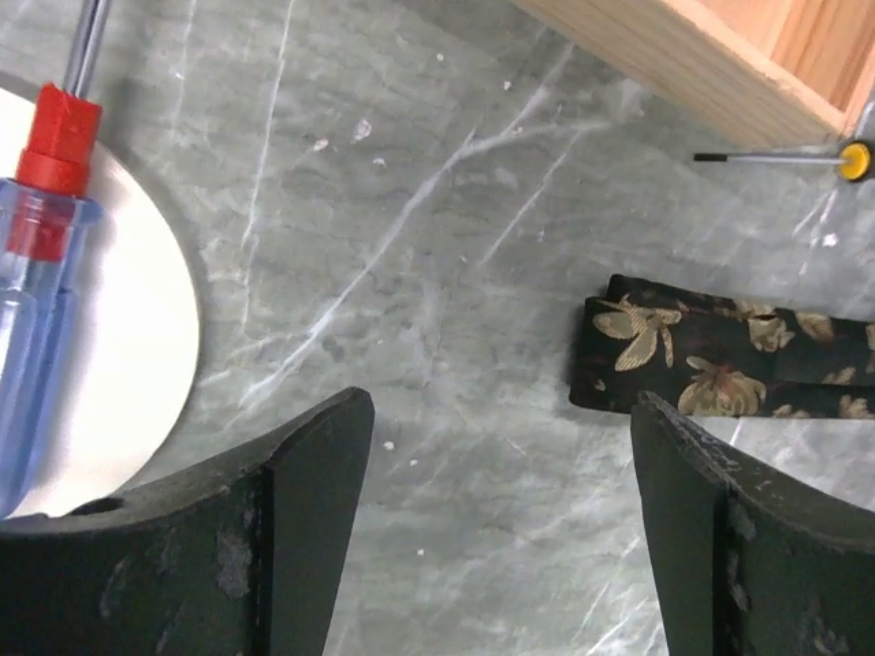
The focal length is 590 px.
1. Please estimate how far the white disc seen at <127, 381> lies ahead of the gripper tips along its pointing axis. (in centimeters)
0.7
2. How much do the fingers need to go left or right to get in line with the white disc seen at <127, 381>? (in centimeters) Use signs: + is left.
10.0
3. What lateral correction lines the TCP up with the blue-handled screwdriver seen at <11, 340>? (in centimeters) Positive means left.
10.9
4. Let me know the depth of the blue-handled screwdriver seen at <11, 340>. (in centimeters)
13.1
